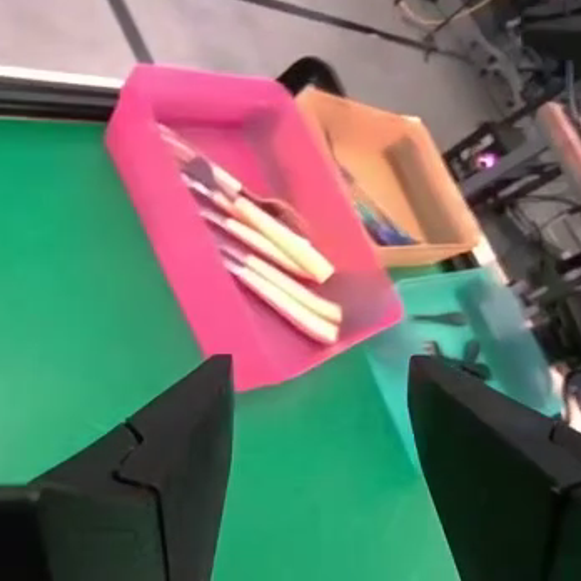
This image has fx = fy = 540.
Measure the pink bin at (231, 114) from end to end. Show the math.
True size ≈ 27.5 cm
Edges: (177, 69), (319, 362)
Size in pixels = √((319 − 177)² + (362 − 69)²) = 326 px
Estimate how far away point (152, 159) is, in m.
0.397
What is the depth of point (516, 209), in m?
2.826
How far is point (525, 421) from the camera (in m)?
0.075
